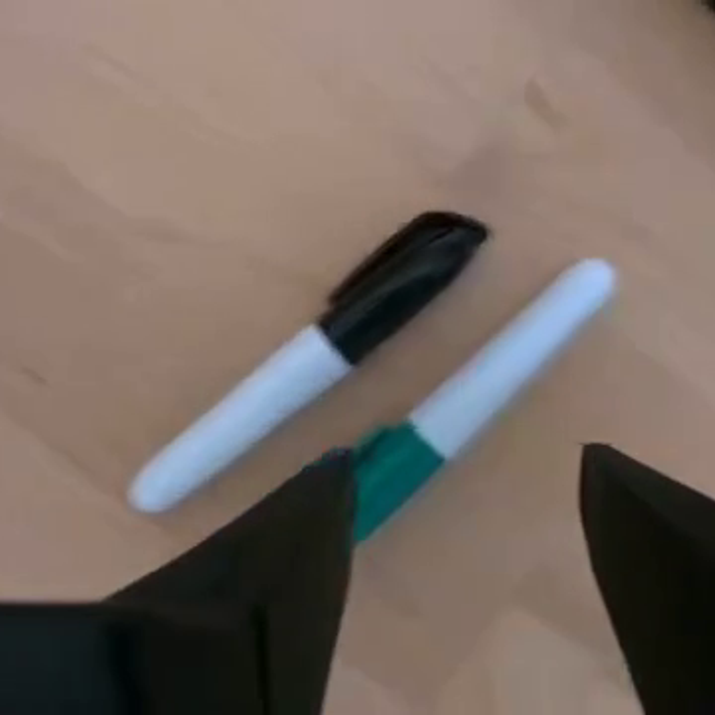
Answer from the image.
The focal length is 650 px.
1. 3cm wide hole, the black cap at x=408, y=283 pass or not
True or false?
True
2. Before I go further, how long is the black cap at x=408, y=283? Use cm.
Approx. 4cm
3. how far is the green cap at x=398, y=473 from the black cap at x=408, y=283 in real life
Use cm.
Approx. 4cm
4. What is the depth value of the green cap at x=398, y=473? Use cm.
Approx. 13cm
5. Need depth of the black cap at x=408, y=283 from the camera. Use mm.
Approx. 132mm
